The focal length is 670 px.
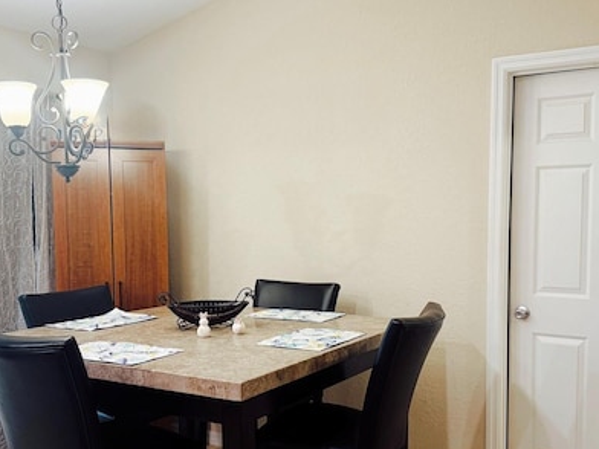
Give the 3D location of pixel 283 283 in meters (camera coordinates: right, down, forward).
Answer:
(-0.08, 0.30, 3.38)

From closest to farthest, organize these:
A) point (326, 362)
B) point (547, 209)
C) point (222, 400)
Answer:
point (222, 400) → point (326, 362) → point (547, 209)

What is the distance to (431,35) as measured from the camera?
3.20m

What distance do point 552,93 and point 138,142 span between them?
2.17 metres

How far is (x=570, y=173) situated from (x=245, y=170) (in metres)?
1.70

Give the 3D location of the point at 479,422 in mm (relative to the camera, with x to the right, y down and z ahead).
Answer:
(847, 935, 3113)

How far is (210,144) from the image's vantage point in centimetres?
390

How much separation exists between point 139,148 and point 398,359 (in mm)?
2235

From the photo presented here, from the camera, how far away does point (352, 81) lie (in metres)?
3.42

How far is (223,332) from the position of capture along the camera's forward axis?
2585 millimetres

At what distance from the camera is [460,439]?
316cm

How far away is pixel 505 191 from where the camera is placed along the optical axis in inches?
119

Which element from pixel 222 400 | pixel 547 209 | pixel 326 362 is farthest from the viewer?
pixel 547 209

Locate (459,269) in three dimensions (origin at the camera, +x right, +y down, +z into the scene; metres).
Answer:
(0.75, 0.21, 3.14)

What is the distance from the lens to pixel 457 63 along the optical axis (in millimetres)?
3138

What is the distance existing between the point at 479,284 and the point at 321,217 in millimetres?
891

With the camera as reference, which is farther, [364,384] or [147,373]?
[364,384]

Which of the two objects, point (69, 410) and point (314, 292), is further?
point (314, 292)

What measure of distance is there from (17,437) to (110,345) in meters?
0.43

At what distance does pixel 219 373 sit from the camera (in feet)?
6.16

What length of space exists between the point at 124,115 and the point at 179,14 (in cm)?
73

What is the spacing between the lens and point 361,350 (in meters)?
2.40

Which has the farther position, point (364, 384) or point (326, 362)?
point (364, 384)
